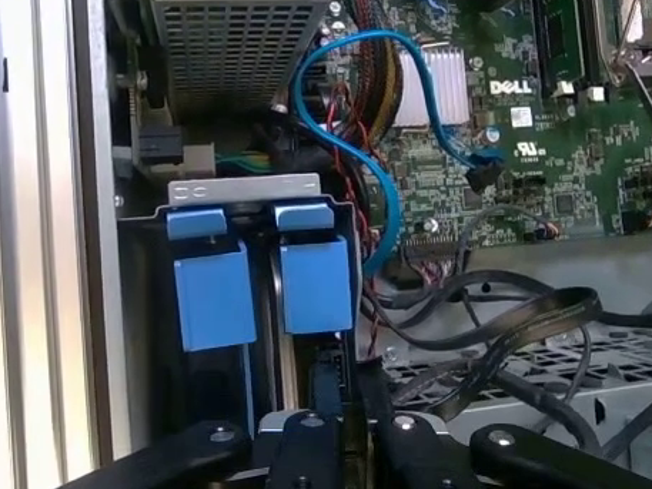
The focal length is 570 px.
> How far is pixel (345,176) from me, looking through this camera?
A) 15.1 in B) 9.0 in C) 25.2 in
B)
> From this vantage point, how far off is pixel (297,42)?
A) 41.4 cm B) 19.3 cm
B)
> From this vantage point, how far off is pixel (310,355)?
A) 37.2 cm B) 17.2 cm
B)
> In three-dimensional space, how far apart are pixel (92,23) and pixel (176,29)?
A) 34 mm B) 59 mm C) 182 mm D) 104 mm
A)
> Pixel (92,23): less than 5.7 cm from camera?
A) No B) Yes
A)
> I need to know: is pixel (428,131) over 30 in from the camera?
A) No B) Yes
A)
